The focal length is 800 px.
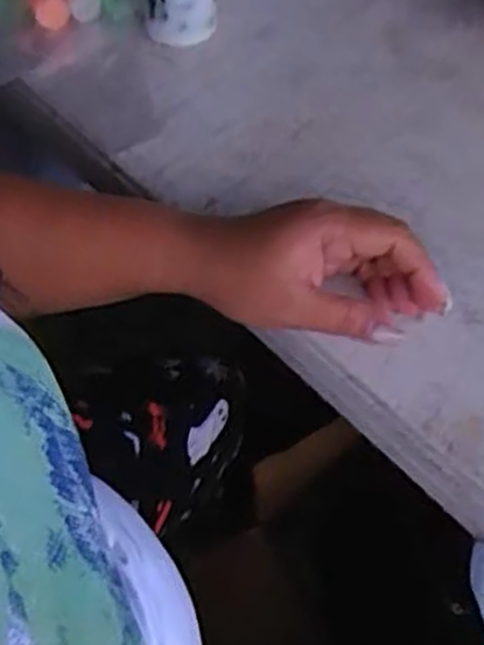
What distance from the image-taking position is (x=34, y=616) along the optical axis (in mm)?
246

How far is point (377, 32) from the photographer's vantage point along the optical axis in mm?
579

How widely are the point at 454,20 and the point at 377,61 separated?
0.069 m

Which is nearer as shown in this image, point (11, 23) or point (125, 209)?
point (125, 209)

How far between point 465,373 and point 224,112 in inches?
9.50

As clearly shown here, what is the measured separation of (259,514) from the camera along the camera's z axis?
91.5cm

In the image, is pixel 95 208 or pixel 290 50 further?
pixel 290 50

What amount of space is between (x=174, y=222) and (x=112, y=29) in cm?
22.9

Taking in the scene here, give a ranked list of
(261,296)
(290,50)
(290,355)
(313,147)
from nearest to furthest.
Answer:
(261,296) → (290,355) → (313,147) → (290,50)

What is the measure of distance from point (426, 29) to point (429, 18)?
0.051ft

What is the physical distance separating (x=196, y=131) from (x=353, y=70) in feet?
0.386

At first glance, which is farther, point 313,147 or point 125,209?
point 313,147

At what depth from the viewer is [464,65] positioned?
21.98 inches

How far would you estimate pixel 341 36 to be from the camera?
57.6cm

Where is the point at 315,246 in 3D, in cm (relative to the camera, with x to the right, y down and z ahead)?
(3.6, -3.7, 39.8)

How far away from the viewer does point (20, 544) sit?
0.258 metres

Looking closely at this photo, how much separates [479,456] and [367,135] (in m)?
0.225

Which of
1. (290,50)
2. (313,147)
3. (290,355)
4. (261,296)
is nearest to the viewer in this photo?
(261,296)

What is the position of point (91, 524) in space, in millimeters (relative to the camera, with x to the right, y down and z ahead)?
(-54, 72, 284)

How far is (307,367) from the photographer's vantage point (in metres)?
0.455

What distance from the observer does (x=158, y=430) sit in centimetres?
64.6

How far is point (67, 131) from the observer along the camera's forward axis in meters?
0.542

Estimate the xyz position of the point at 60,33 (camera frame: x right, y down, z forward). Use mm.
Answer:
(-128, -203, 574)
